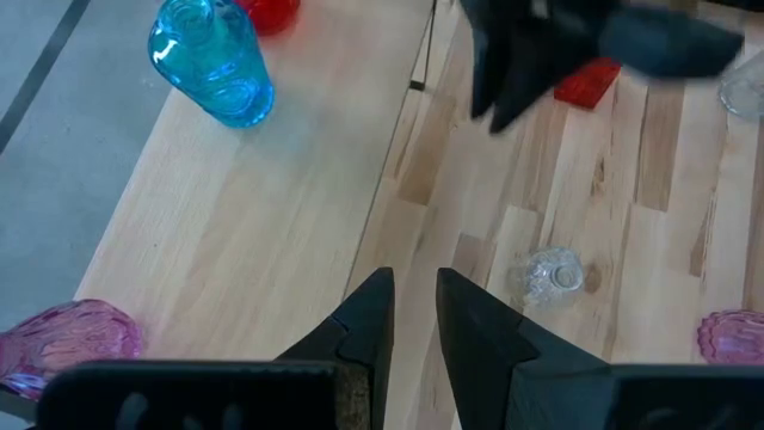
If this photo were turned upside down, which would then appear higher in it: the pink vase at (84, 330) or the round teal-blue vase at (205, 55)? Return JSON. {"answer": "the pink vase"}
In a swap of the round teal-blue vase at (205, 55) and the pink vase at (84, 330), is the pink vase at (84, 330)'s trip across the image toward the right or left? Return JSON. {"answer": "right"}
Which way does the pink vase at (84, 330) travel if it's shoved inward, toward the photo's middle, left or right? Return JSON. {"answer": "right"}
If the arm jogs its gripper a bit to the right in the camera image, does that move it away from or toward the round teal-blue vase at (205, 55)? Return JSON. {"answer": "away from"}
